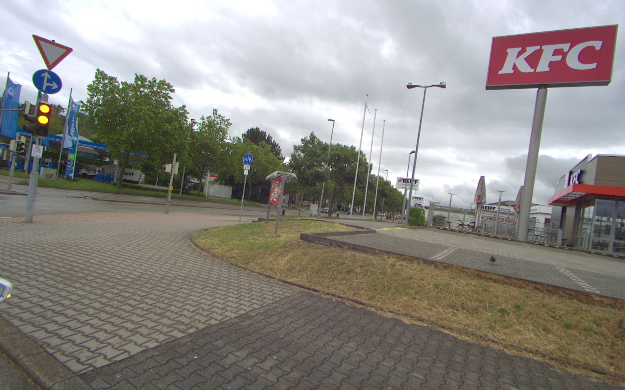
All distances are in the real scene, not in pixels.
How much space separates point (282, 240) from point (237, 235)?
5.65 feet

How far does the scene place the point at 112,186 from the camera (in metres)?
40.4

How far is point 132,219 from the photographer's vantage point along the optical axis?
38.8 feet

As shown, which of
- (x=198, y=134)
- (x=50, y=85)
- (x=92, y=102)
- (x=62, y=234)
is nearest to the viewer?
(x=62, y=234)

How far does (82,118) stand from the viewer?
31934 mm

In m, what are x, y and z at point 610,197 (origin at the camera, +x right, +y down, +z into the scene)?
(16.22, -0.35, 17.57)

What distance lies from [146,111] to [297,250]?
30671 millimetres

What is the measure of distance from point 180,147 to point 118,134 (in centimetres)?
610

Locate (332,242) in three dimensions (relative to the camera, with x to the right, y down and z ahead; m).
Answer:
(0.37, 0.76, 6.53)

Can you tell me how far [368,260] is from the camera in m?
5.83

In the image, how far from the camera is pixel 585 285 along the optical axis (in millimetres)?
5731

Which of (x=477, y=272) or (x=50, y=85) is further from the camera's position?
(x=50, y=85)

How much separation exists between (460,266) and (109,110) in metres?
37.0

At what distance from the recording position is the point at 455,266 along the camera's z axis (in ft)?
17.6

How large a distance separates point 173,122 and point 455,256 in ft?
113

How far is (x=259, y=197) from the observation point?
74266 mm

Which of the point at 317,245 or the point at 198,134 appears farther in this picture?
the point at 198,134

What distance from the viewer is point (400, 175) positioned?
42552mm

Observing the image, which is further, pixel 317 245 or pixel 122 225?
pixel 122 225

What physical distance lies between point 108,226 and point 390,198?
58.1 m

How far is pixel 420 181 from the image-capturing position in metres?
42.0

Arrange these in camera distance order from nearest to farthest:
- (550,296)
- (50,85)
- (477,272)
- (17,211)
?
(550,296) → (477,272) → (50,85) → (17,211)

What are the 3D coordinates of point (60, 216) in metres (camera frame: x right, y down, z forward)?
(-8.40, 0.40, 10.64)
